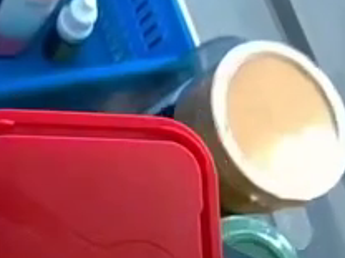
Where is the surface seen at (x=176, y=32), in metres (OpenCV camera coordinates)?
(0.000, -0.046, 0.274)

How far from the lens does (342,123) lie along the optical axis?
0.213 metres

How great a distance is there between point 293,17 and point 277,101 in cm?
161.3

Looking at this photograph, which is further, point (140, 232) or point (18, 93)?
point (18, 93)

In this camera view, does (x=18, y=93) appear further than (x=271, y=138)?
Yes

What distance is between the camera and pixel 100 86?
24.6cm

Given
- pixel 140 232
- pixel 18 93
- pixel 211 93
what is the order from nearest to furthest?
1. pixel 140 232
2. pixel 211 93
3. pixel 18 93

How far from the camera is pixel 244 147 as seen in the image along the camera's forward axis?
189 millimetres

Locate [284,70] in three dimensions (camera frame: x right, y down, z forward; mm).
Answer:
(38, -20, 209)

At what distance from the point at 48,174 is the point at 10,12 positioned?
7.10 inches

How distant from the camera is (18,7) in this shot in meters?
0.239

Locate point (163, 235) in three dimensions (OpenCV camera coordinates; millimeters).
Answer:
(-2, 17, 85)

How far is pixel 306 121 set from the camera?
206 mm

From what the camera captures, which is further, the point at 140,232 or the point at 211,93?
the point at 211,93

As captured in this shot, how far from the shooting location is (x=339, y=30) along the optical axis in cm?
183.5

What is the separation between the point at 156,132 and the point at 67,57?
0.210m

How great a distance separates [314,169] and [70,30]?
0.136 m

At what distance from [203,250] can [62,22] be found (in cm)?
20.2

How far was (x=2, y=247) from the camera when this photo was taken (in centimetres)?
7.5

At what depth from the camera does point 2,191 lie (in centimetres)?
7.8

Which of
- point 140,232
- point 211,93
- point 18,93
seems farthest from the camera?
point 18,93

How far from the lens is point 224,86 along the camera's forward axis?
0.192 metres

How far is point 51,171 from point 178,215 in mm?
21
